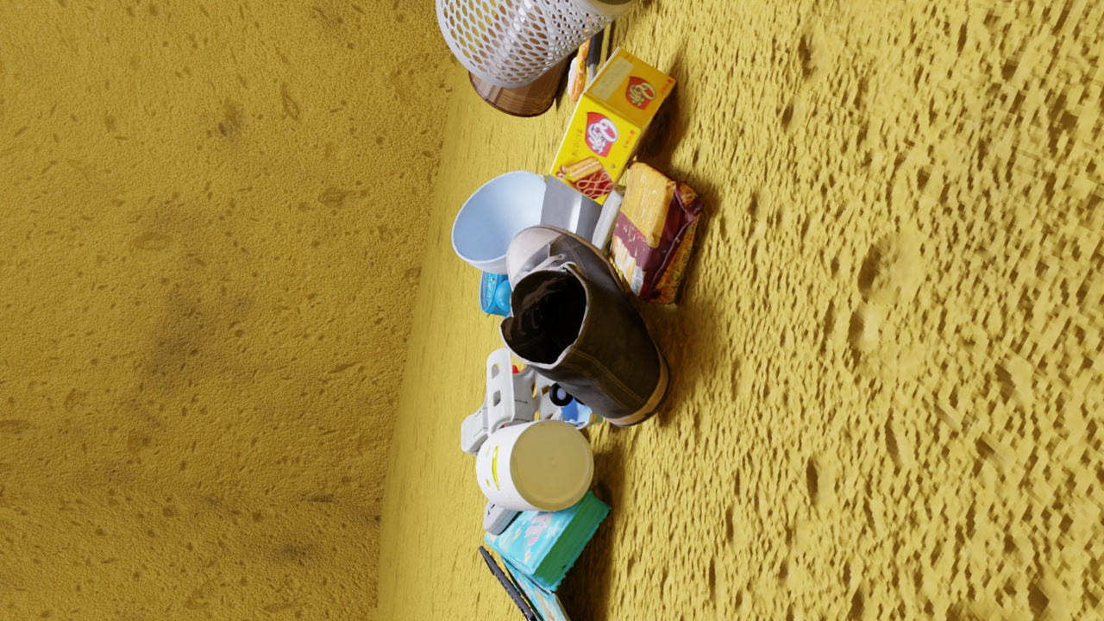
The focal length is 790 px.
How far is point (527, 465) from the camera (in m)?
0.69
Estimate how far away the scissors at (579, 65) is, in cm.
101.0
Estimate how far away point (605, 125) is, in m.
0.68
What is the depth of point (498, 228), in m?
1.02
